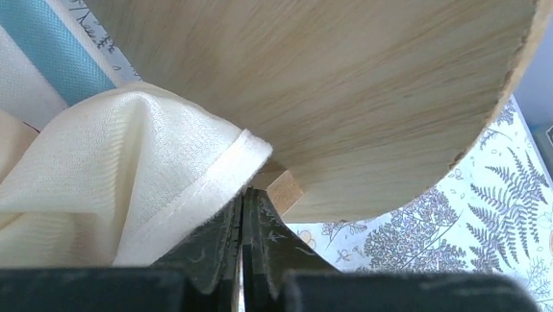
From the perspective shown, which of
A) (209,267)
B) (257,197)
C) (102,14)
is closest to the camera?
(209,267)

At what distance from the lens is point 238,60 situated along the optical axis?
0.465 feet

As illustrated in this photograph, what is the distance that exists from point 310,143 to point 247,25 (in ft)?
0.145

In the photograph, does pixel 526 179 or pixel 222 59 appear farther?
pixel 526 179

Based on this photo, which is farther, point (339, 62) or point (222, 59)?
point (222, 59)

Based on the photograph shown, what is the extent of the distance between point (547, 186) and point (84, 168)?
485 mm

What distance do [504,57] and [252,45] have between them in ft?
0.244

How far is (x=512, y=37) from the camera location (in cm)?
7.5

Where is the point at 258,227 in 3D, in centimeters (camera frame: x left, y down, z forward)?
(0.5, 1.7, 10.2)

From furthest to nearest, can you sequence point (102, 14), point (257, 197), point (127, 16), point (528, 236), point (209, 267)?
point (528, 236) → point (102, 14) → point (127, 16) → point (257, 197) → point (209, 267)

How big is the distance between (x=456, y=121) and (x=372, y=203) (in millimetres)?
50

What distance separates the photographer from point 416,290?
3.3 cm

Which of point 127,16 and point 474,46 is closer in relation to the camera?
point 474,46

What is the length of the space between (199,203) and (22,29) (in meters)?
0.099

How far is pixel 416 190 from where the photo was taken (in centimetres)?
11.8

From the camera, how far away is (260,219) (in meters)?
0.108

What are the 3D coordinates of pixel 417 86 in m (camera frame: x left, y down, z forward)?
(-0.032, -0.016, 0.096)

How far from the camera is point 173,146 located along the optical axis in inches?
4.50

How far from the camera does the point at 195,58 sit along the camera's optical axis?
0.529 ft

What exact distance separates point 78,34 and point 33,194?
77 millimetres

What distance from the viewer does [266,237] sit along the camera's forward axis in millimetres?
95

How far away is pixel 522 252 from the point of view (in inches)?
16.37

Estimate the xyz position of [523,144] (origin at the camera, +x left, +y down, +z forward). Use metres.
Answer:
(-0.258, -0.012, 0.444)
